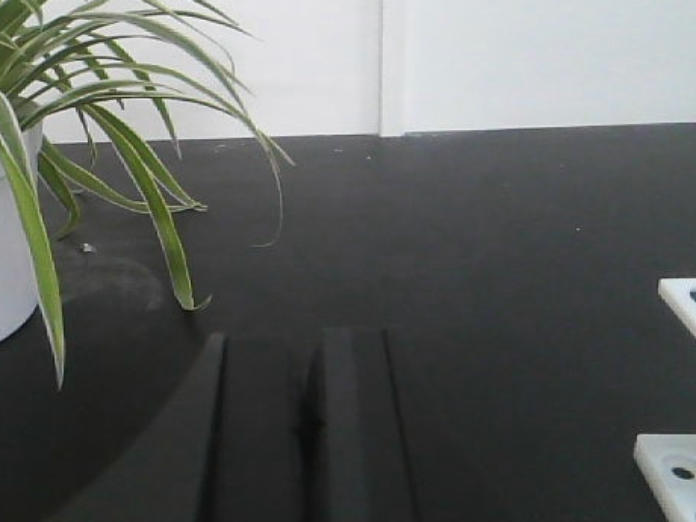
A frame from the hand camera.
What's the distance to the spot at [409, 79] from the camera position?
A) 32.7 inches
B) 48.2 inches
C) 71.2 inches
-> A) 32.7 inches
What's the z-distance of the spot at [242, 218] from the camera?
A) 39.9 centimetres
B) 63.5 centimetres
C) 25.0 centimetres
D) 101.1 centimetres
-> B) 63.5 centimetres
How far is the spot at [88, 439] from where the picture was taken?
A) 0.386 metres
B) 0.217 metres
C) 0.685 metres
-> A) 0.386 metres
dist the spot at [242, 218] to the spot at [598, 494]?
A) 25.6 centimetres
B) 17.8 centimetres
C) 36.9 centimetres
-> C) 36.9 centimetres
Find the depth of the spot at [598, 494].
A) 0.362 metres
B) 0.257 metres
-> A) 0.362 metres
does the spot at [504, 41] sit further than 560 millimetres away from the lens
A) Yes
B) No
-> A) Yes
